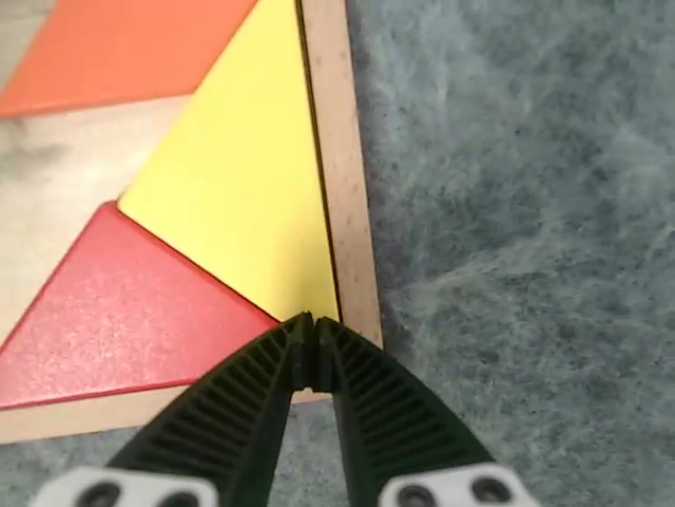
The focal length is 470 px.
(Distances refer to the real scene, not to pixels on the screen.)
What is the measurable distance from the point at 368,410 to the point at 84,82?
0.338 ft

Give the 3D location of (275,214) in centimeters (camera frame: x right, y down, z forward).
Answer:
(-1.8, -1.0, 12.3)

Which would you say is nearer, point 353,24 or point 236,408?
point 236,408

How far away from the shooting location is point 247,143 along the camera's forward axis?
122 mm

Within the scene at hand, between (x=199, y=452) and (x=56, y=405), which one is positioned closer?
(x=199, y=452)

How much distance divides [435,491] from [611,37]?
119mm

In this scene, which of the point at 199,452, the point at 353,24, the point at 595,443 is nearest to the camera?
the point at 199,452

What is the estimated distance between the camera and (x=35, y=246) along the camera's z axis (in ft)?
0.402

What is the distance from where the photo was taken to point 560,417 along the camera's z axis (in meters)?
0.143

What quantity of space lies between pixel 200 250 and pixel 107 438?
65 millimetres

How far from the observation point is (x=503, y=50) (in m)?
0.123

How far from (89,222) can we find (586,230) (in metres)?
0.133

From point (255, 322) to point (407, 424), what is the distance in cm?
5.2

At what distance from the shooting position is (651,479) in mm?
148

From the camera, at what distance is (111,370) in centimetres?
12.5

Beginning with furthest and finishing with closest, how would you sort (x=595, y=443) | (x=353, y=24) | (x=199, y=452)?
(x=595, y=443)
(x=353, y=24)
(x=199, y=452)

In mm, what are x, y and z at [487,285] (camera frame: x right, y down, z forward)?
(40, 9, 134)

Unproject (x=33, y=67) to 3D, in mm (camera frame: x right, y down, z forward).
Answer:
(-77, -46, 117)

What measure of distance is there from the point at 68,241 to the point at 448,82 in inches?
4.18

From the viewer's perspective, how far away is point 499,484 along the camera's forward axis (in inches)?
2.98

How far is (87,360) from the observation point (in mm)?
125

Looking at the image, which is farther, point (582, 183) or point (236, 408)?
point (582, 183)

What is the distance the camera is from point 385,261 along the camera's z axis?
132 millimetres
